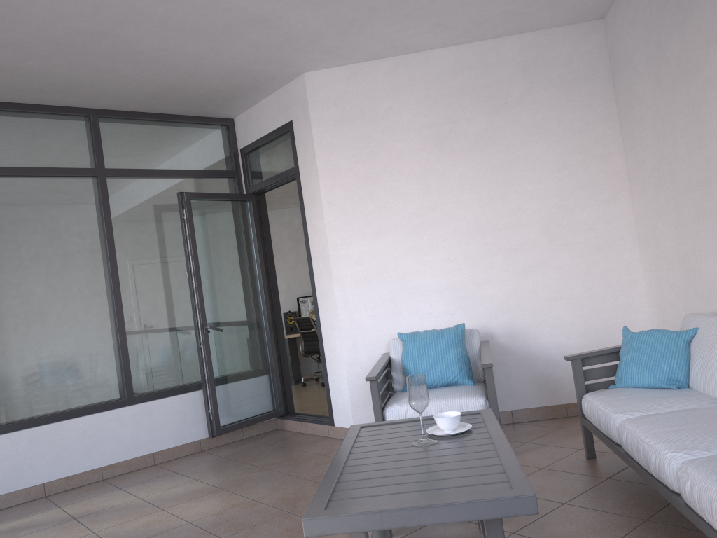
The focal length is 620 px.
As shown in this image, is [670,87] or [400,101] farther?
[400,101]

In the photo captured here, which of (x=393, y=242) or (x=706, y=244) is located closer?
(x=706, y=244)

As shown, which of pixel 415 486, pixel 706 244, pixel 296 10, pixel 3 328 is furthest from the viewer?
pixel 3 328

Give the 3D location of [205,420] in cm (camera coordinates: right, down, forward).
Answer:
(-129, 128, 525)

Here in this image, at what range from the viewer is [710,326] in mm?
3120

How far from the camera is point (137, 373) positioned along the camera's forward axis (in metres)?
5.00

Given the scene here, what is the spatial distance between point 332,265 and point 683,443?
2.94 m

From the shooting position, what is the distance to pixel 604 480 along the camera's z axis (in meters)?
3.19

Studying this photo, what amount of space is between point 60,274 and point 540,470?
3685 millimetres

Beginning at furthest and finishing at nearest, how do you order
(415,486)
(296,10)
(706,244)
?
(296,10)
(706,244)
(415,486)

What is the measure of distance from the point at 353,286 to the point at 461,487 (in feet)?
9.45

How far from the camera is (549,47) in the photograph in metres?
4.68

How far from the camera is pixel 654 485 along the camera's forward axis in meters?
2.45

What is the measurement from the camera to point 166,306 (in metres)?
5.22

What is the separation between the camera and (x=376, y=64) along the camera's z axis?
190 inches

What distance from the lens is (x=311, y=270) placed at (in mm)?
5029

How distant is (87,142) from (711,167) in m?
4.40

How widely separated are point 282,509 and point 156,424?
1.95 meters

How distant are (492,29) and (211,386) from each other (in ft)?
11.5

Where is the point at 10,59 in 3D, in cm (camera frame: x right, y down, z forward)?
(-220, -132, 393)

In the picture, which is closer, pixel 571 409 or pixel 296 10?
pixel 296 10

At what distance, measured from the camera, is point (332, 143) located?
15.9ft

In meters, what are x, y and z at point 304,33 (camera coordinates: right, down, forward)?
(-0.36, -1.58, 4.15)
